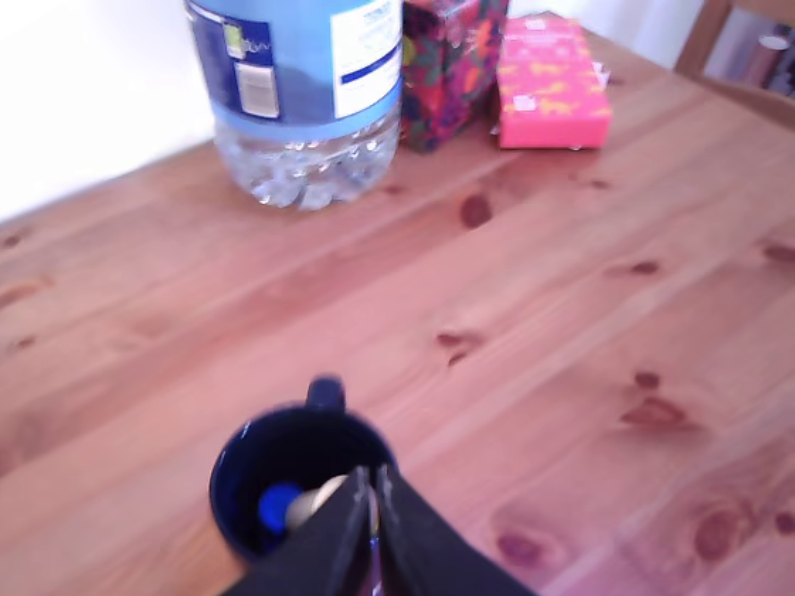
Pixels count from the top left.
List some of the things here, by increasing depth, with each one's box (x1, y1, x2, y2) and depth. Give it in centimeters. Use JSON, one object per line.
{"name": "dark blue mug", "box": [210, 377, 397, 562], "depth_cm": 31.3}
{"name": "blue bottle cap", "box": [258, 483, 303, 535], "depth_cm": 31.5}
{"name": "clear plastic water bottle", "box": [186, 0, 402, 210], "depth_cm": 43.6}
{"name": "dark floral box", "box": [402, 0, 509, 151], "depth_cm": 50.3}
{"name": "pink patterned box", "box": [497, 17, 612, 149], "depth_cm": 56.3}

